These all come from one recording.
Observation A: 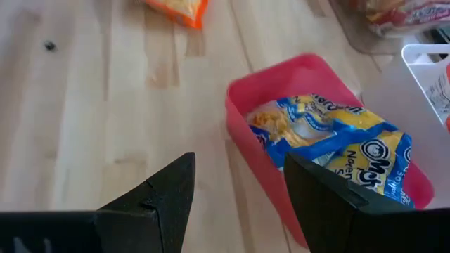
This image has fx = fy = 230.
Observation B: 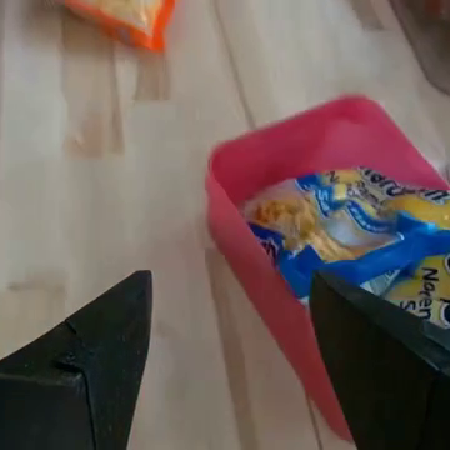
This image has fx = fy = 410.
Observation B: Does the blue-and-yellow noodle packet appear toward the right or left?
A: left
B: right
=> B
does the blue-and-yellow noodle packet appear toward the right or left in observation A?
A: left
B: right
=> B
